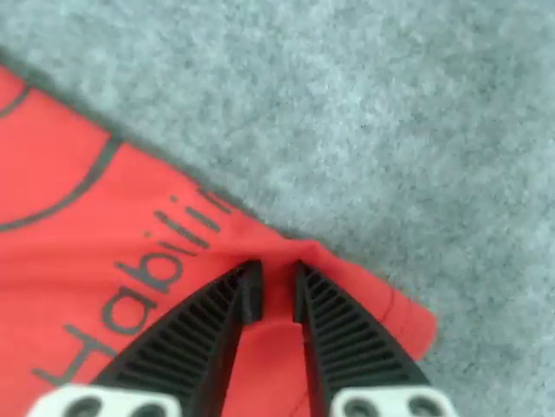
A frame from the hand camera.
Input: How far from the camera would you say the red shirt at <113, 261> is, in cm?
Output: In this image, the depth of the red shirt at <113, 261> is roughly 10.9 cm.
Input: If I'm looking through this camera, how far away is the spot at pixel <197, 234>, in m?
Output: The distance from the camera to the spot at pixel <197, 234> is 0.110 m.
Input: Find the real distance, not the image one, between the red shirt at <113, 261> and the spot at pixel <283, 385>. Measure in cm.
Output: The real-world distance between the red shirt at <113, 261> and the spot at pixel <283, 385> is approximately 6.4 cm.
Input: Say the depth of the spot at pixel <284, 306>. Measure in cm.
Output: In camera coordinates, the spot at pixel <284, 306> has a depth of 12.1 cm.
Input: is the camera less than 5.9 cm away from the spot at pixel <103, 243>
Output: No.
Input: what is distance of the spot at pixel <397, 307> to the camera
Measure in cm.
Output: Looking through the camera, the spot at pixel <397, 307> is about 12.3 cm away.
